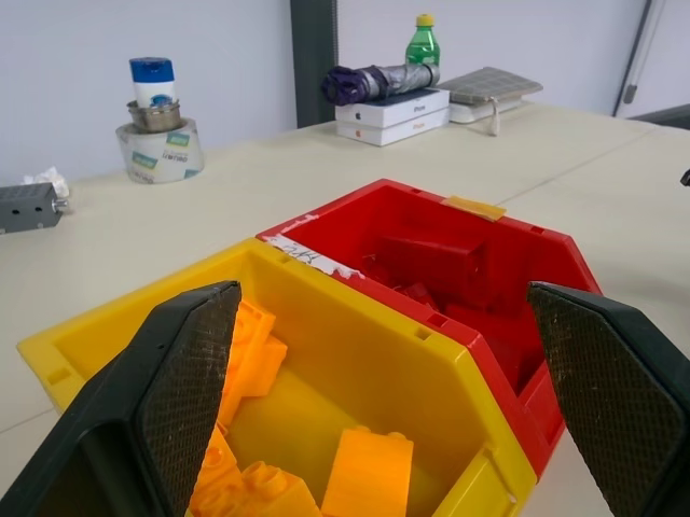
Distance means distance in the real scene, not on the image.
The direct distance between pixel (410, 284) and pixel (475, 405) works out to 13 cm.
Measured from the camera, the closer of pixel (410, 284) and pixel (479, 390) is pixel (479, 390).
Depth comparison of pixel (94, 221) and pixel (237, 264): the farther is pixel (94, 221).
The depth of pixel (475, 405) is 16 cm.
Between pixel (306, 269) and pixel (404, 326), the lens is nearest to pixel (404, 326).
